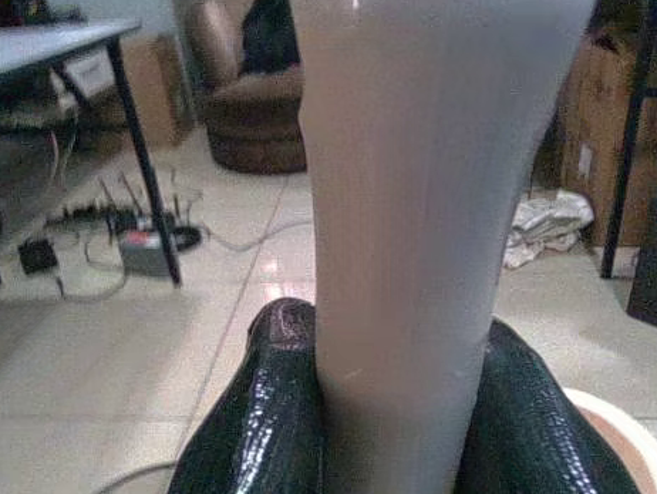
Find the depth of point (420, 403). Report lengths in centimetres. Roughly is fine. About 6 cm.
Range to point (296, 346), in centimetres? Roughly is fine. About 7 cm.
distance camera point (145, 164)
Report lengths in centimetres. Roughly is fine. About 136 cm.
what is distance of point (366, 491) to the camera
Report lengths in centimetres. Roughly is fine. About 7 cm.
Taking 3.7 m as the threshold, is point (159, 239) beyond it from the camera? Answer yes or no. No.
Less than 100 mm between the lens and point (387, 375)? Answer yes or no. Yes.
